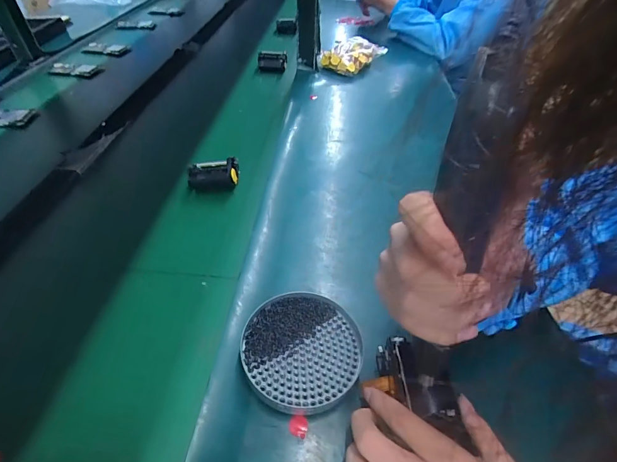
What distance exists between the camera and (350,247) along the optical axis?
455 millimetres

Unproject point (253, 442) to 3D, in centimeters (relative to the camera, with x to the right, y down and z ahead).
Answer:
(-4.5, 17.5, 29.1)

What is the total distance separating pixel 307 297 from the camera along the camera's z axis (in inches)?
14.78

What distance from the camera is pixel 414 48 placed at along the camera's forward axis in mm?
973

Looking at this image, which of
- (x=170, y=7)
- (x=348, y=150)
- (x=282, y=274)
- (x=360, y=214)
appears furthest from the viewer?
(x=170, y=7)

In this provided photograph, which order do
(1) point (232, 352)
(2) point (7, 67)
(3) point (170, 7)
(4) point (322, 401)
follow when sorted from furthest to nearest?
(3) point (170, 7) > (2) point (7, 67) > (1) point (232, 352) > (4) point (322, 401)

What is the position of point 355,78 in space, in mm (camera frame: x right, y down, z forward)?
(111, -361, 835)

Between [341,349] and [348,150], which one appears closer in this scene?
[341,349]

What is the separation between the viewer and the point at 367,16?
1.21 metres

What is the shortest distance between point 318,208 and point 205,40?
2.698ft

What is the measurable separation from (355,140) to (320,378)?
1.475ft

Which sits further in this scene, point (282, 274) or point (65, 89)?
point (65, 89)

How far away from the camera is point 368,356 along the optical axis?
34.5 cm

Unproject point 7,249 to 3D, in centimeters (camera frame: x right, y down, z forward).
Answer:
(-49.2, 3.1, 56.7)

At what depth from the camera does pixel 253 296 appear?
0.38 metres

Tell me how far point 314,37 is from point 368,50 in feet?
0.56

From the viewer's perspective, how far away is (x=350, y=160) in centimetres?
60.1

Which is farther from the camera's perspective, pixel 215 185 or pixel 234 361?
pixel 215 185

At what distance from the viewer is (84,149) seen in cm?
57.7

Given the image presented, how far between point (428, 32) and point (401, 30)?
0.09 meters

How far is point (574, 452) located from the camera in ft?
0.89

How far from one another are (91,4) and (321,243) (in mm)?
1538

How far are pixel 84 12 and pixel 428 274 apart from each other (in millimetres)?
1844
